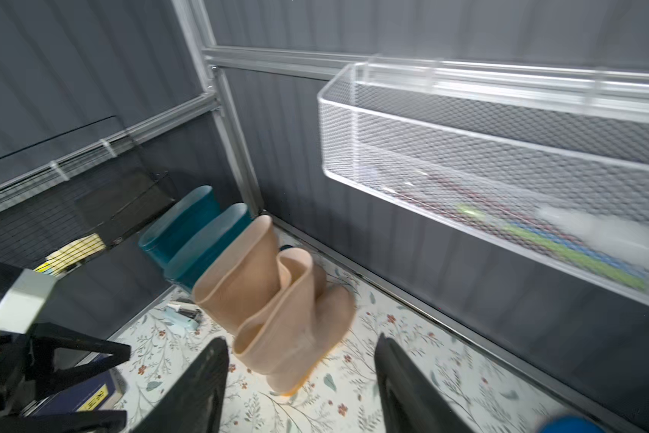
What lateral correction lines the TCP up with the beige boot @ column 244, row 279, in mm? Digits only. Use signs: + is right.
-97

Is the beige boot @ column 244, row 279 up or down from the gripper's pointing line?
down

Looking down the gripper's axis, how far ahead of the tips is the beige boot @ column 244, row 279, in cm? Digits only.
24.6

